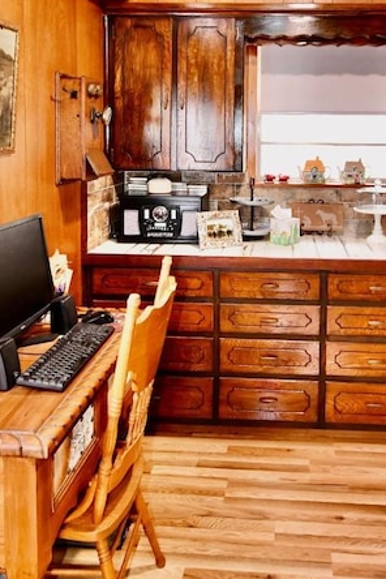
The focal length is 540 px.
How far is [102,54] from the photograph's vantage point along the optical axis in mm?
3187

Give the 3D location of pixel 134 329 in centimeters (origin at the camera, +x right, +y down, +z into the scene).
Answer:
(-16, 9, 164)

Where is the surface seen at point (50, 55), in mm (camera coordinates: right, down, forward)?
(-683, -1120, 2500)

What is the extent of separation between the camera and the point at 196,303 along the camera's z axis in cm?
315

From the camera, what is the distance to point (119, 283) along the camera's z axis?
3.22 metres

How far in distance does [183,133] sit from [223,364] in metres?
1.39

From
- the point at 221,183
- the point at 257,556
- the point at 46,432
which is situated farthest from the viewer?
the point at 221,183

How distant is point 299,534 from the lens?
2.52 metres

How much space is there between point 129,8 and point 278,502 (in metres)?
2.78

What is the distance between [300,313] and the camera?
3.07 m

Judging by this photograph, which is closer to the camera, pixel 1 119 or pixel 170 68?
pixel 1 119

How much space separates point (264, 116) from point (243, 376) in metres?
1.79

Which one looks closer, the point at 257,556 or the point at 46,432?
the point at 46,432

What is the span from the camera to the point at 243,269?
3.05 metres

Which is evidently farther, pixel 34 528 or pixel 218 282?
pixel 218 282

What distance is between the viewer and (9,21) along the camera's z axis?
2.09 meters

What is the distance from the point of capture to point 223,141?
10.7ft

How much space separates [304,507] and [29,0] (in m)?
2.55

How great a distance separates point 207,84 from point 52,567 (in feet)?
8.05

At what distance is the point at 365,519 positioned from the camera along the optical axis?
2567 mm

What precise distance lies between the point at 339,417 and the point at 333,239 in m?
1.05

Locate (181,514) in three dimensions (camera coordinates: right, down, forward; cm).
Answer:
(-2, 93, 267)

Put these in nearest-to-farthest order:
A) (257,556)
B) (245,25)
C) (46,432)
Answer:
(46,432), (257,556), (245,25)
